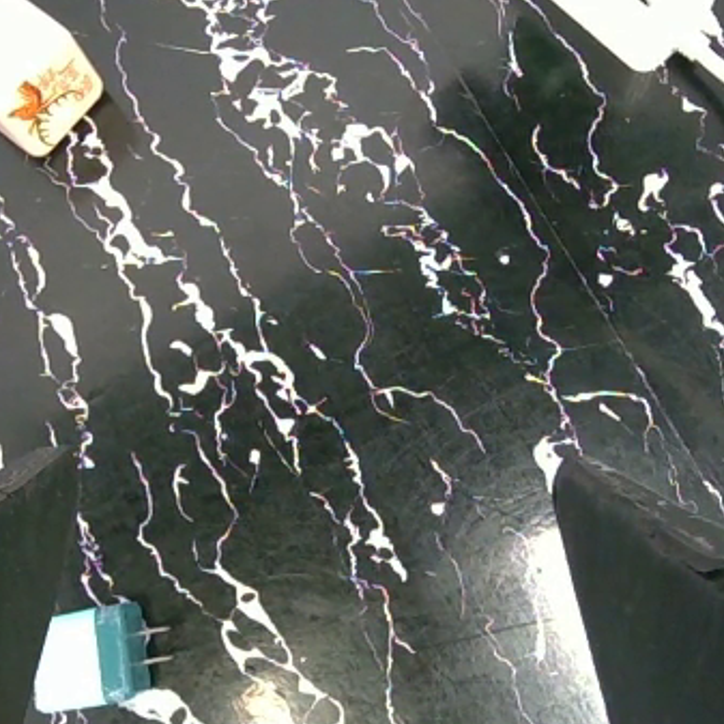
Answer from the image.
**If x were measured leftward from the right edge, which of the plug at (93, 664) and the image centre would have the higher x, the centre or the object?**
the object

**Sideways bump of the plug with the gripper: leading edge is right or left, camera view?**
left

